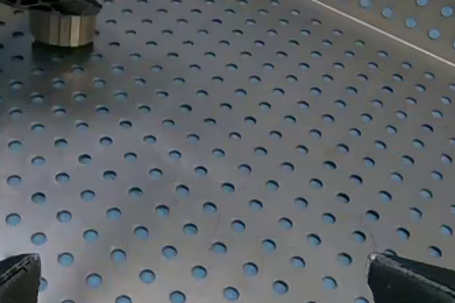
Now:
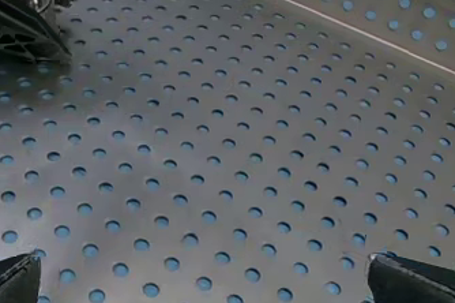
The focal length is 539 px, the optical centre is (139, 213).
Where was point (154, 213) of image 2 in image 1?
[183, 220]
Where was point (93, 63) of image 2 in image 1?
[127, 65]
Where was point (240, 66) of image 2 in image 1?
[275, 72]
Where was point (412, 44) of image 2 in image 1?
[453, 54]
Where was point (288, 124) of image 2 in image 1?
[321, 134]
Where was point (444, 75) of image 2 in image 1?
out of view
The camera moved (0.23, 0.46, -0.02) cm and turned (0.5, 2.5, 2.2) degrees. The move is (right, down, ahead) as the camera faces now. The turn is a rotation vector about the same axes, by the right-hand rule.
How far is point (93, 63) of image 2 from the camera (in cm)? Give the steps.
Same point in image 1: (127, 65)
Lens distortion: small
Without the rotation = (127, 65) rotated by (-0.5, -2.5, -2.2) degrees = (98, 71)
Shift in y = 71 − 63 = 8 px, too small to triangulate
Estimated depth ≈ 29.1 cm
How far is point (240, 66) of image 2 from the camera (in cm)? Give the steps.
Same point in image 1: (275, 72)
Lens distortion: small
Without the rotation = (275, 72) rotated by (-0.5, -2.5, -2.2) degrees = (245, 74)
Shift in y = 74 − 66 = 8 px, too small to triangulate
Estimated depth ≈ 30.0 cm
